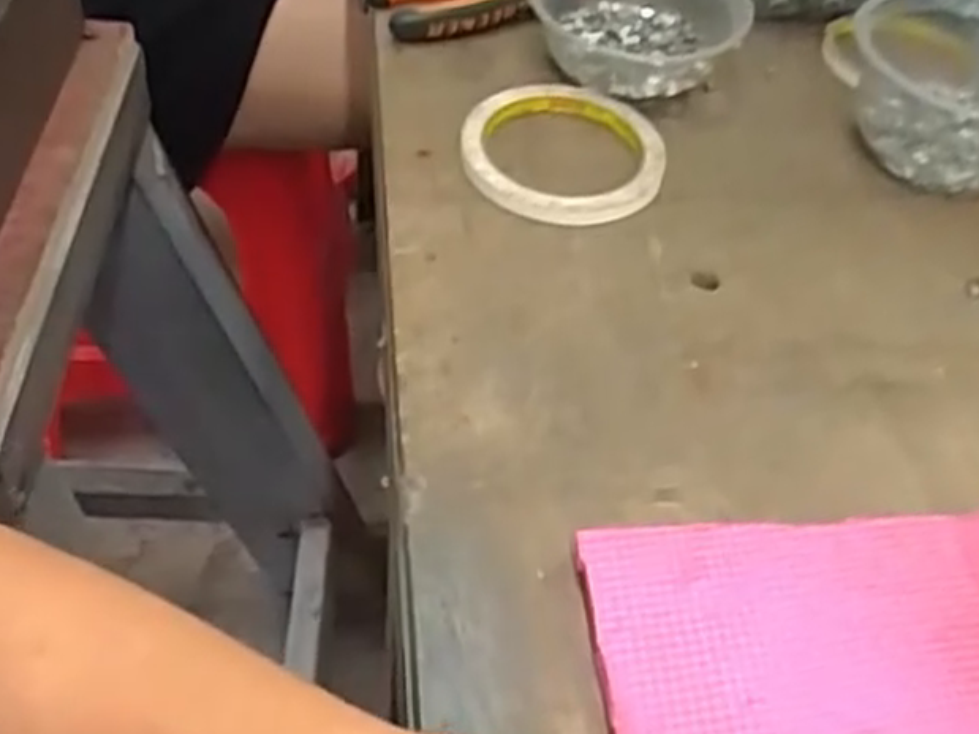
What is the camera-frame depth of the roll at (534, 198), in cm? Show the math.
Opposite edges: (460, 157), (667, 157)
True size across the line of sight ≈ 10.1 cm
Size in pixels = 667 - 460 = 207 px
Focal length ≈ 1140 px
Distance = focal length × true size / size in pixels = 1140 × 10.1 / 207 = 55.6 cm
